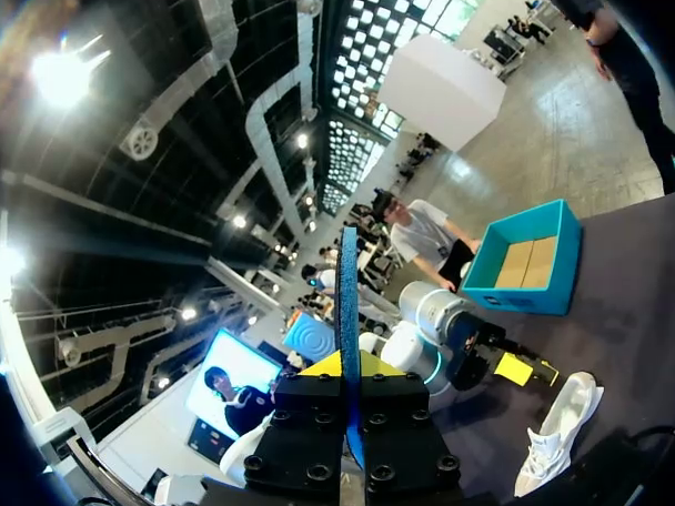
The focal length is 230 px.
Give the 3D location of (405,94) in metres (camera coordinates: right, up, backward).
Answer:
(1.579, 3.897, -4.587)

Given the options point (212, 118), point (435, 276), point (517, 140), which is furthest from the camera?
point (212, 118)

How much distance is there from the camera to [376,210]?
1627mm

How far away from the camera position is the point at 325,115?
22.036 feet

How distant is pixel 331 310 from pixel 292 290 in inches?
102.24

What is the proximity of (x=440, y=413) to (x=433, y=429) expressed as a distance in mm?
780

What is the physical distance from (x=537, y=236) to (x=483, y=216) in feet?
7.787

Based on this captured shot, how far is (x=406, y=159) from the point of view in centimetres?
668.1

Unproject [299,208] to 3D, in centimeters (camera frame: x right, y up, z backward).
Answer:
(-123.8, 144.9, -738.4)

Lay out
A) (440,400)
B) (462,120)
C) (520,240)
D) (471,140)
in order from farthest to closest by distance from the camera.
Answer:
(471,140)
(462,120)
(520,240)
(440,400)

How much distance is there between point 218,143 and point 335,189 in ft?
13.581

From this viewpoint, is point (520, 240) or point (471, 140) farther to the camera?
point (471, 140)

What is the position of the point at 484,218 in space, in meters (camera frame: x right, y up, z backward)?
(1.868, 0.473, -2.548)

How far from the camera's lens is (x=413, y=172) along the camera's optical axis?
6754 mm

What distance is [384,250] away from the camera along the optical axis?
492.2 centimetres

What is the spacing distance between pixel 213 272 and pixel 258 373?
16.554 feet

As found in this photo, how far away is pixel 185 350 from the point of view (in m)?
5.860

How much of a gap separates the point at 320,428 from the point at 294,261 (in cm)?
726.2

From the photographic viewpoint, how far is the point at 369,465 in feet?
0.147

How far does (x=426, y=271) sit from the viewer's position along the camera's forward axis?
1.681 m

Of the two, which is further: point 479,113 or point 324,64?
point 324,64

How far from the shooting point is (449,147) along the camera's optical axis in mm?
5258

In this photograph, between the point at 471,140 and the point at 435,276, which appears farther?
the point at 471,140
